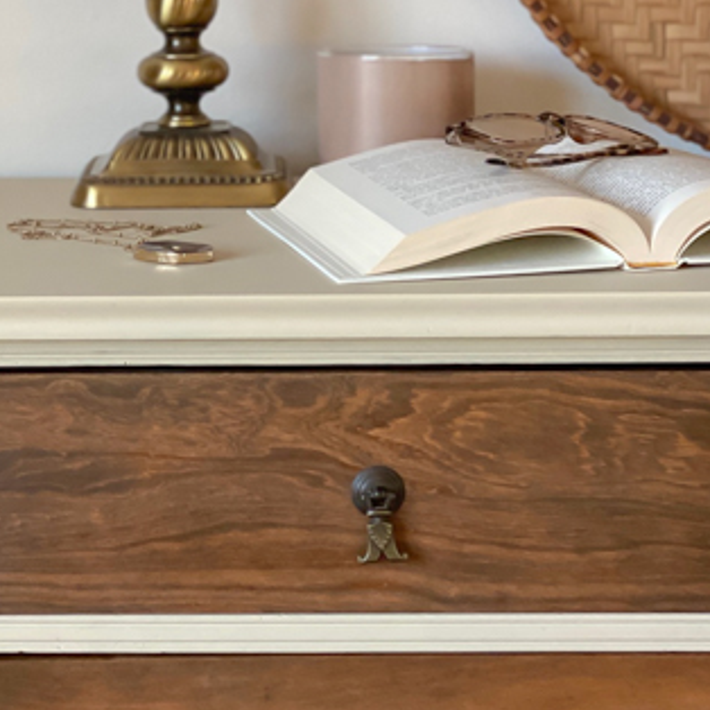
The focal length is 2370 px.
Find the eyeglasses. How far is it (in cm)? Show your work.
Pixel: (550, 139)
Edges: (446, 136), (665, 148)
Size in pixels = √((665 − 446)² + (148 − 136)²) = 219 px
Real size ≈ 12.7 cm
Depth = focal length × real size / size in pixels = 2370 × 12.7 / 219 = 137.4 cm
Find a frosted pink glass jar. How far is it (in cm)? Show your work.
Pixel: (390, 96)
Edges: (319, 114), (471, 75)
Size in pixels = √((471 − 319)² + (114 − 75)²) = 157 px
Real size ≈ 9.6 cm
Depth = focal length × real size / size in pixels = 2370 × 9.6 / 157 = 144.9 cm
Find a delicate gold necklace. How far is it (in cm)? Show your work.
Pixel: (96, 231)
Edges: (10, 229), (200, 229)
Size in pixels = 200 − 10 = 190 px
Real size ≈ 10.8 cm
Depth = focal length × real size / size in pixels = 2370 × 10.8 / 190 = 134.7 cm
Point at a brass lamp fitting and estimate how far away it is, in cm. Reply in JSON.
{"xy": [182, 23], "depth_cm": 146.7}
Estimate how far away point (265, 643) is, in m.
1.207
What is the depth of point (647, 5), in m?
1.574
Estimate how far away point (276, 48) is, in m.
1.611
